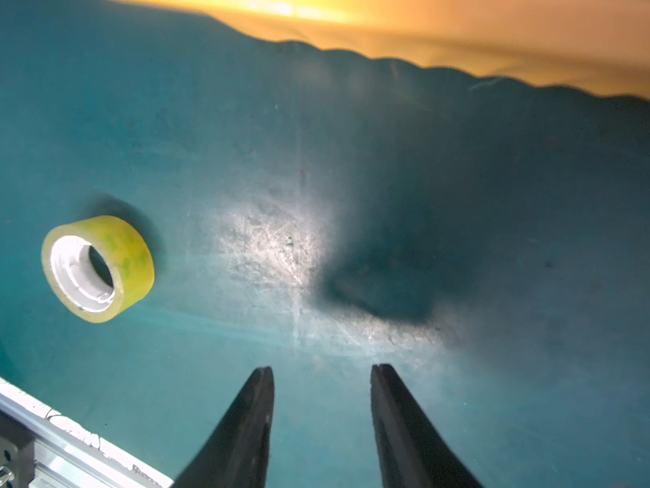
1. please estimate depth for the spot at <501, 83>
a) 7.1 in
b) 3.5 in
b)
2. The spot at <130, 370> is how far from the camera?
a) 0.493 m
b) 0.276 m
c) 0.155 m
c)
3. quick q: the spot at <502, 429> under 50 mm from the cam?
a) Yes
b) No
b)
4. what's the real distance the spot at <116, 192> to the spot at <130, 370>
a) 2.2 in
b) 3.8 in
b)
